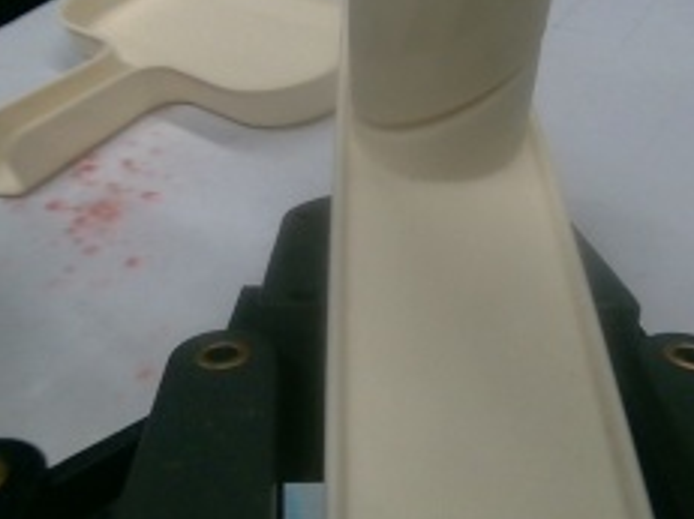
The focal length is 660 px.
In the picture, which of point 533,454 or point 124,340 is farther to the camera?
point 124,340

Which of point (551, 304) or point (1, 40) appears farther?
point (1, 40)

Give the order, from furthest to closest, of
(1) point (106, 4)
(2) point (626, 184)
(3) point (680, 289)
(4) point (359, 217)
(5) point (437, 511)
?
(1) point (106, 4) > (2) point (626, 184) > (3) point (680, 289) > (4) point (359, 217) > (5) point (437, 511)

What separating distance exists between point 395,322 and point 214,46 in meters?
0.256

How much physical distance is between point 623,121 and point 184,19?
217 millimetres

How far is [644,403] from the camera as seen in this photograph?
6.9 cm

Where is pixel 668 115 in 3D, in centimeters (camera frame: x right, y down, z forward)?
(11.0, -4.9, 21.8)

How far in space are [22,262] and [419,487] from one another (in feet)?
0.634

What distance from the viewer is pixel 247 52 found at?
0.958ft

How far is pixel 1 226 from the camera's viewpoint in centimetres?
23.5

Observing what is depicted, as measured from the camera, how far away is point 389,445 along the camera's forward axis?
70mm

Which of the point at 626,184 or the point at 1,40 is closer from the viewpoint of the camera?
the point at 626,184

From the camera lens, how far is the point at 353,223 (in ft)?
0.286

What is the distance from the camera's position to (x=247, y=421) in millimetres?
64

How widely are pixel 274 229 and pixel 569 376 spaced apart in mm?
148

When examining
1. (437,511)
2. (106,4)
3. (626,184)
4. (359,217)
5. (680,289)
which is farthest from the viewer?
(106,4)

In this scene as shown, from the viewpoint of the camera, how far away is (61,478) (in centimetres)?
6.6

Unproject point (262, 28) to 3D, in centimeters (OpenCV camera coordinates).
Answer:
(-3.9, -10.9, 30.5)

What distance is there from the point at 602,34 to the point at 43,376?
23.8 cm

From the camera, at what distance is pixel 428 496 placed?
0.066m

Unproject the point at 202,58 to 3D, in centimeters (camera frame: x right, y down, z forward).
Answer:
(-6.5, -9.1, 29.4)

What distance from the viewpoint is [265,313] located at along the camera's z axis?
8.3 cm

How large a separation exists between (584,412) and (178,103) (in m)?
0.237
